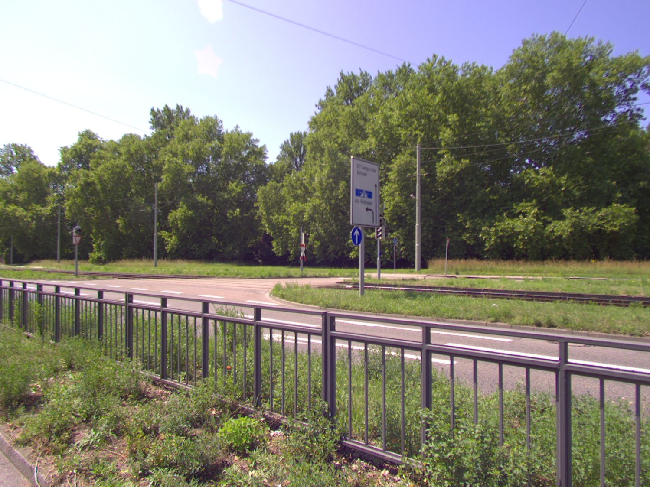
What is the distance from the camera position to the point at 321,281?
92.6 ft

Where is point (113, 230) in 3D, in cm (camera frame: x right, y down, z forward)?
(-3251, -194, 6468)

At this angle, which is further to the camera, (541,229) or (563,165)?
(563,165)

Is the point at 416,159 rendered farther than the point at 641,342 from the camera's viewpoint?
Yes

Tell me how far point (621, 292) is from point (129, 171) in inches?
2526

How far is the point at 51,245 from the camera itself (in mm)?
76387

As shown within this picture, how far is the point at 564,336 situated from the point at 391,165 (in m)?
40.0

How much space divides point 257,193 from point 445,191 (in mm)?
30261

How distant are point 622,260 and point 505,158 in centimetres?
1364

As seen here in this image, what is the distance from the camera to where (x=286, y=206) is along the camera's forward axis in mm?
59709

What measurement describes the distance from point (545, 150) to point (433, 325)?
3827cm

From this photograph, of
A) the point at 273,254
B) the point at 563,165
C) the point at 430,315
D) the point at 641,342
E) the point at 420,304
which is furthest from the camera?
the point at 273,254

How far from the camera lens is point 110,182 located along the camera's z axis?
219ft

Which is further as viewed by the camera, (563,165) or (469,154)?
(469,154)

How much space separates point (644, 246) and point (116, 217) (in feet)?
219

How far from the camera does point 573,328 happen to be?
30.8 ft

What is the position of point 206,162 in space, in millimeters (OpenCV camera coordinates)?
(-18605, -12256, 66593)

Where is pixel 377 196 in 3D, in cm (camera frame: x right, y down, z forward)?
(171, -151, 1462)

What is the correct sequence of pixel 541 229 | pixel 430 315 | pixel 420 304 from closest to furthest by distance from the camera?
1. pixel 430 315
2. pixel 420 304
3. pixel 541 229

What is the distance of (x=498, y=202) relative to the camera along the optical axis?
42.1m

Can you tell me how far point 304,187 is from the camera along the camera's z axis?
54587 mm

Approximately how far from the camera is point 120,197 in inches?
2572

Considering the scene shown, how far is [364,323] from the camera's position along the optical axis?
35.6ft
